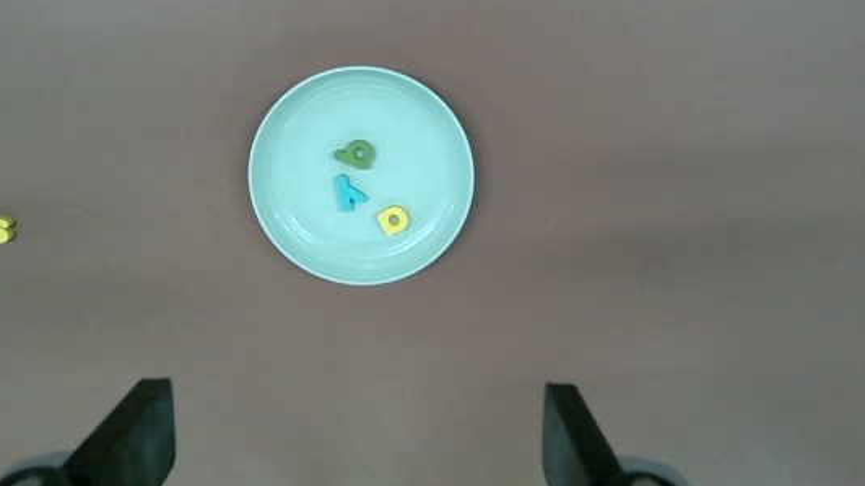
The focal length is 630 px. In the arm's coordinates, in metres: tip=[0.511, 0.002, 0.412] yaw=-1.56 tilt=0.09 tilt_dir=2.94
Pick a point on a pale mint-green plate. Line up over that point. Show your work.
Pale mint-green plate: pixel (418, 173)
Going straight down, the gripper lands at: (397, 140)
Error right in the picture ~ 0.019 m
Error up in the picture ~ -0.030 m
Picture right, in the arm's axes = (cos(yaw), sin(yaw)) = (cos(-1.56), sin(-1.56)) = (0.011, -1.000)
Picture up, in the arm's axes = (-sin(yaw), cos(yaw)) = (1.000, 0.011)
Move = error right * picture right + error up * picture up = 0.019 * (0.011, -1.000) + (-0.030) * (1.000, 0.011) = (-0.030, -0.019) m
New position = tip + move = (0.511, 0.002) + (-0.030, -0.019) = (0.481, -0.017) m
Length of the move = sqrt((-0.030)**2 + (-0.019)**2) = 0.036 m
Already lined up (within 0.02 m)? 0.036 >= 0.02, so no
